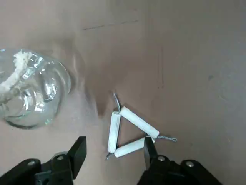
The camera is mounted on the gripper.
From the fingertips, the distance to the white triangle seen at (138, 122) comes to 4 cm.
